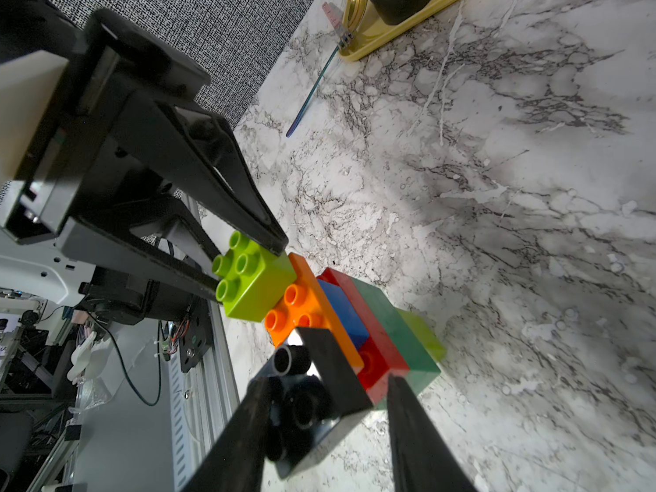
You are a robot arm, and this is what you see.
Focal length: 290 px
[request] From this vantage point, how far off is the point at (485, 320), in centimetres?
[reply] Somewhere near 19.6 centimetres.
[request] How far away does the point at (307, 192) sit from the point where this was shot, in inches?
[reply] Close to 14.3 inches.
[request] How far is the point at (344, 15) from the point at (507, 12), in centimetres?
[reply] The distance is about 22.1 centimetres.
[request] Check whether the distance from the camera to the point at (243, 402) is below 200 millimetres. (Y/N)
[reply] Y
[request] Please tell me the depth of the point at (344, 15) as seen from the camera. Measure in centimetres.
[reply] 38.9 centimetres or so.
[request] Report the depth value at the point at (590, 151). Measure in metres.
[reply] The depth is 0.182 metres.
